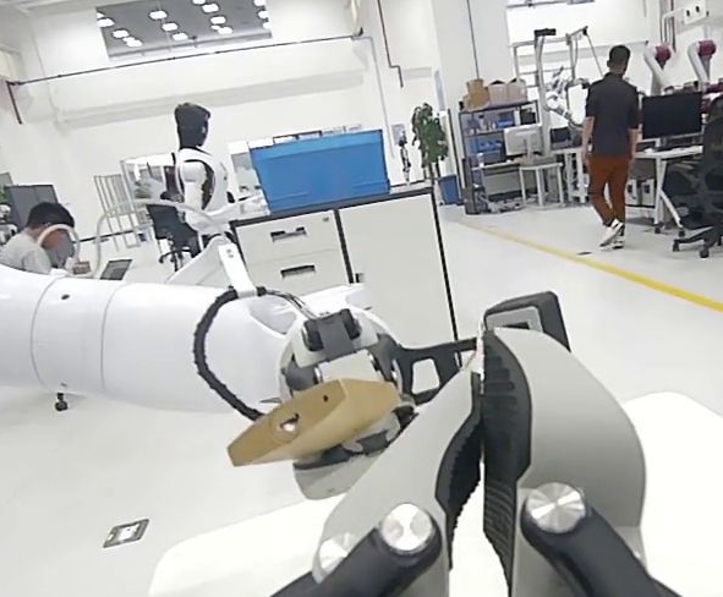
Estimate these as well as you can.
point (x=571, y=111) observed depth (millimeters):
6606
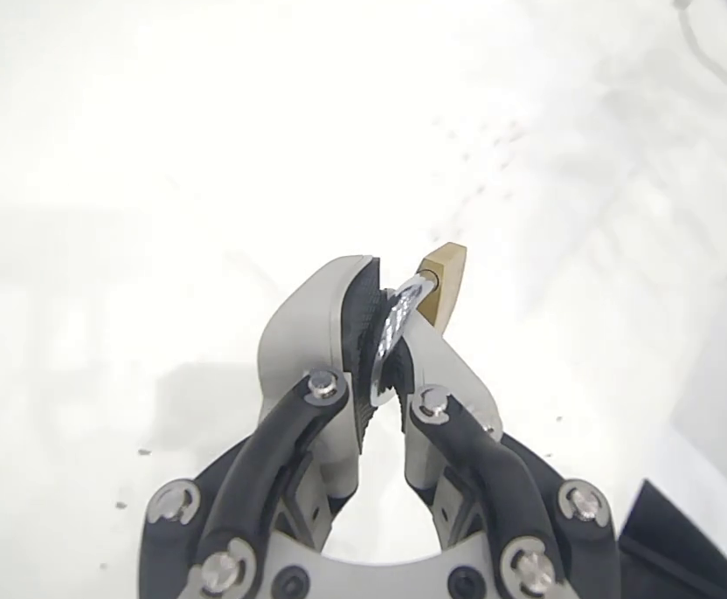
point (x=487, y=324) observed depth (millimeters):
261
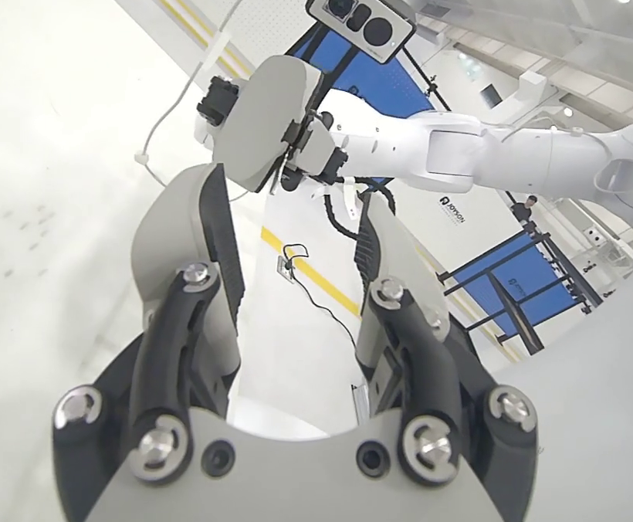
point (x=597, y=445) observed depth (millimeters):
344
